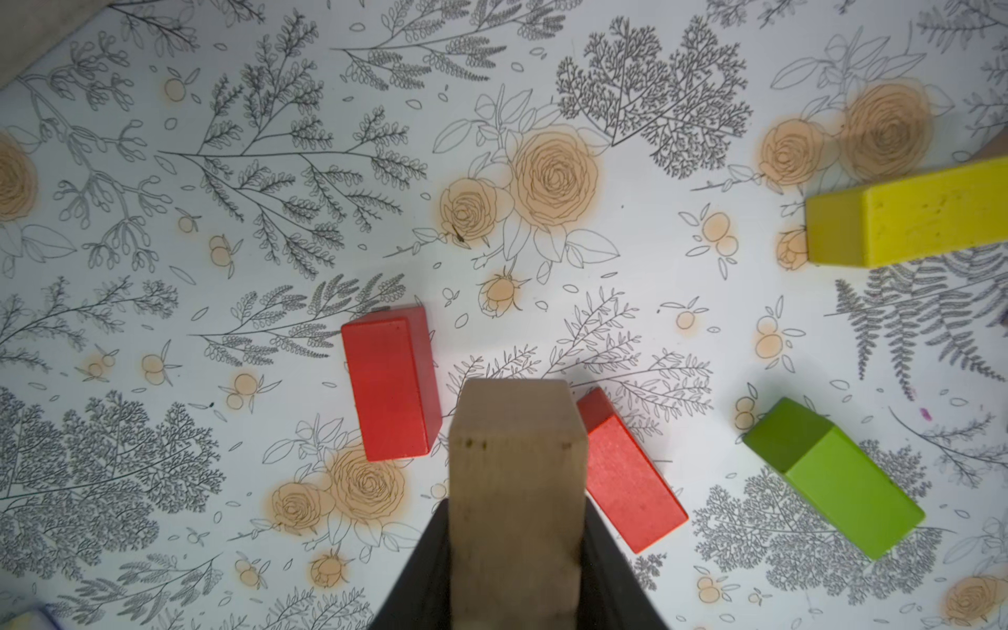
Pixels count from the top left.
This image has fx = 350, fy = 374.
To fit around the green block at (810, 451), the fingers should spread 3 cm.
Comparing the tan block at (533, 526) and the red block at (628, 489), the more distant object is the red block.
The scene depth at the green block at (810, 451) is 15 cm.
